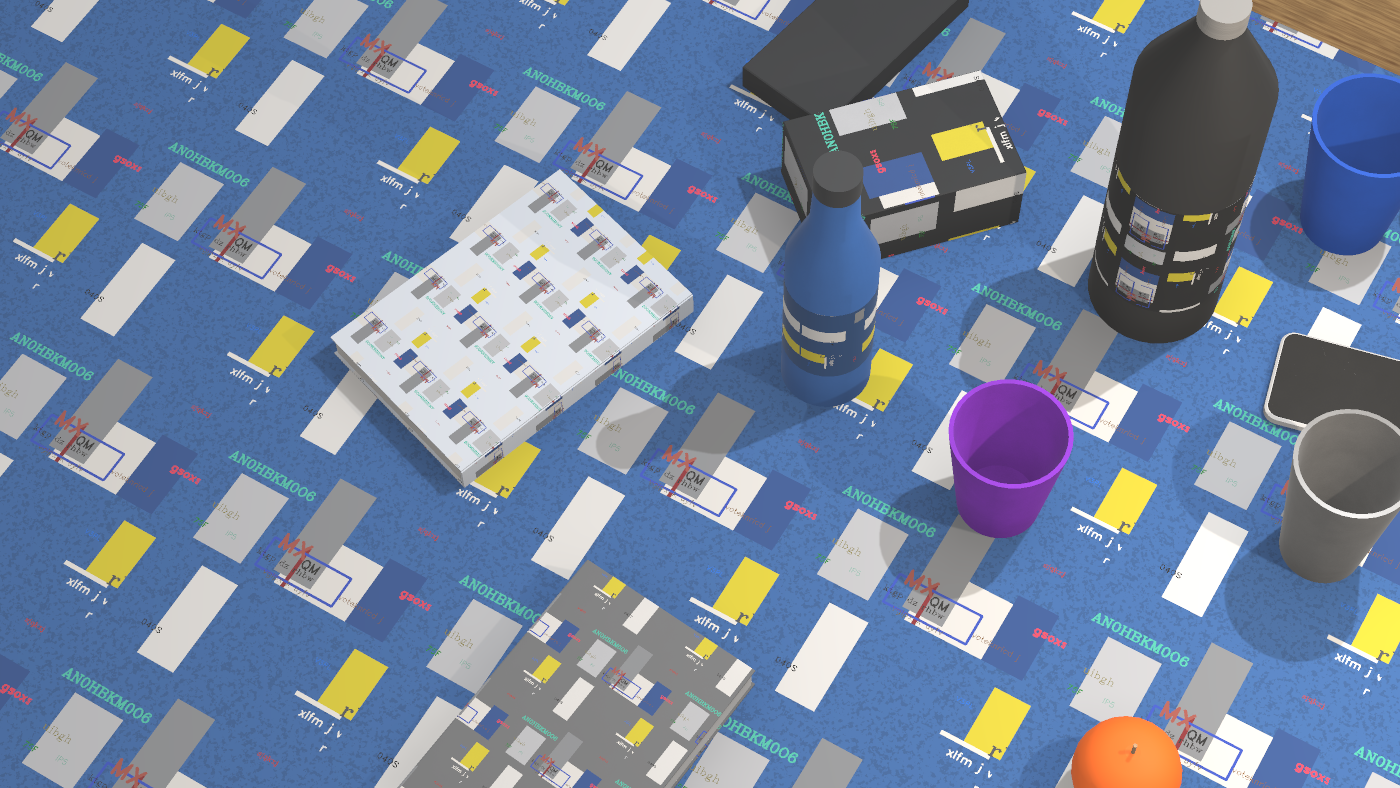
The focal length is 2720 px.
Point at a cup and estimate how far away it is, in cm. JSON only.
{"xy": [1007, 451], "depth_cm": 175.8}
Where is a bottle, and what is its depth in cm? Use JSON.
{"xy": [1182, 174], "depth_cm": 165.1}
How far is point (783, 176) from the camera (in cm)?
188.7
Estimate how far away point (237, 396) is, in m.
1.806
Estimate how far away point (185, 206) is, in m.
1.882
